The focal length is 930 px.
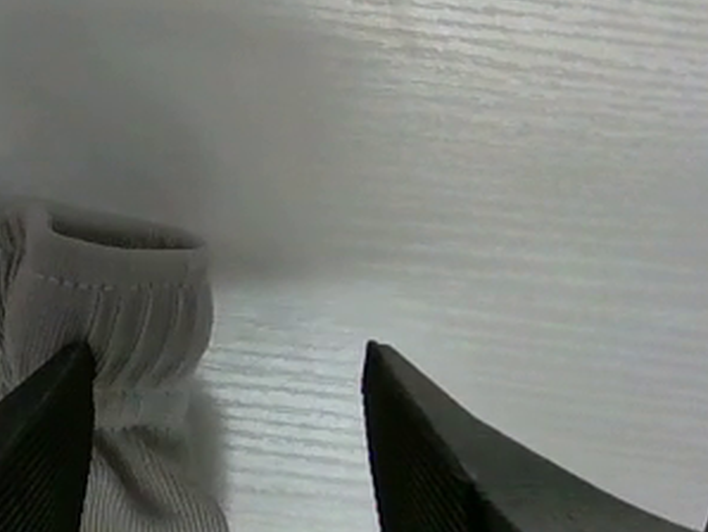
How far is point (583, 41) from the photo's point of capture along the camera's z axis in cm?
17.0

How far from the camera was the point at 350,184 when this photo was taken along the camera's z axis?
0.173 m

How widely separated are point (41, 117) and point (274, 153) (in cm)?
4.2

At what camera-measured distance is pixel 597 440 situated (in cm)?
19.8

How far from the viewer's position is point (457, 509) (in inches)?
3.66

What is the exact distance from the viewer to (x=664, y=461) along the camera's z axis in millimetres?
201

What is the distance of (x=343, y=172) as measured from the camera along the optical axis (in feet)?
0.563

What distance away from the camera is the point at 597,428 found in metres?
0.197

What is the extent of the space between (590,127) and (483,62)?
24 mm

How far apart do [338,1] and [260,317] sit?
0.060m

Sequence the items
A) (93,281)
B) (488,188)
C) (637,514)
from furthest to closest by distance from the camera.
(488,188)
(93,281)
(637,514)

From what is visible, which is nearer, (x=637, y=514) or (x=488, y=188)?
(x=637, y=514)

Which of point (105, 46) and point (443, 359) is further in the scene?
point (443, 359)

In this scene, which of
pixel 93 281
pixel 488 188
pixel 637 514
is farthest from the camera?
pixel 488 188

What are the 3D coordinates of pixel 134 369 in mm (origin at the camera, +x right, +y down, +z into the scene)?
(-39, 18, 162)

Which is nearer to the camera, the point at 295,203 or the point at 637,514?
the point at 637,514

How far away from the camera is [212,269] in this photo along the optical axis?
0.174 meters

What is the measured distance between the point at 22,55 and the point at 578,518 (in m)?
0.121

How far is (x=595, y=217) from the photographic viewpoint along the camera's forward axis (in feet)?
0.596

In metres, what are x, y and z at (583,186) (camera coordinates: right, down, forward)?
(0.042, -0.015, 0.179)

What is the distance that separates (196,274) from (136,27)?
0.045 m

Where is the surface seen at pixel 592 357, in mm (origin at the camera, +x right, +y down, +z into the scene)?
(46, 18, 191)
